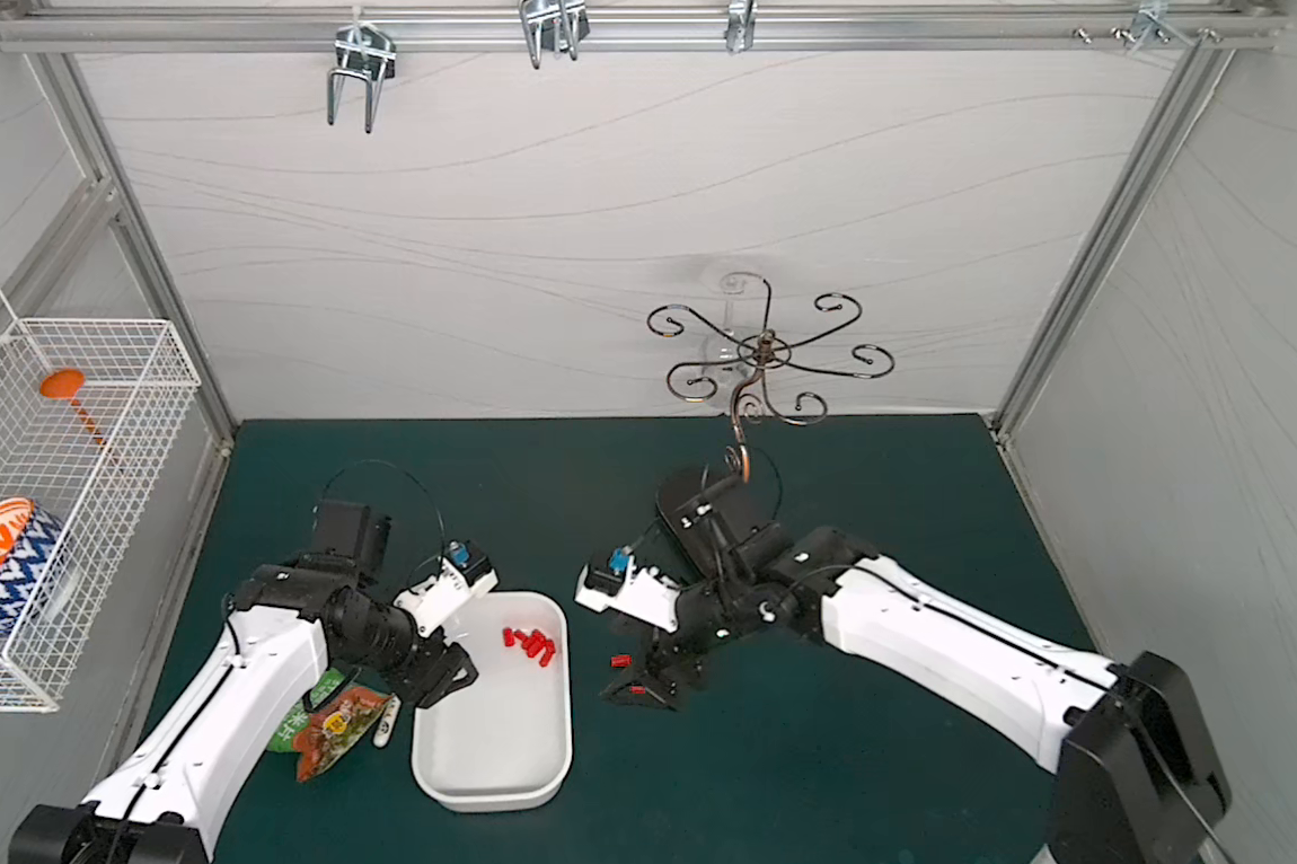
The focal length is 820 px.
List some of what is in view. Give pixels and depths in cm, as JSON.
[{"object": "double prong metal hook", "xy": [365, 50], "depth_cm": 79.8}, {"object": "small flat metal hook", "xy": [741, 26], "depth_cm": 79.5}, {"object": "orange spoon in basket", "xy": [67, 382], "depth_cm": 80.9}, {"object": "looped metal hook", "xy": [561, 14], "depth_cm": 77.2}]
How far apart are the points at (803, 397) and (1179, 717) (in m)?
0.411
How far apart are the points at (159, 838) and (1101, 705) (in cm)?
52.2
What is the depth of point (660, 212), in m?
1.016
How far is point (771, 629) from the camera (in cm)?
63.3
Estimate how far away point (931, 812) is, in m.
0.871
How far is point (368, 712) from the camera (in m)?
0.911
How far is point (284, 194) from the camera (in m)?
0.978
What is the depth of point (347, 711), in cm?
89.9
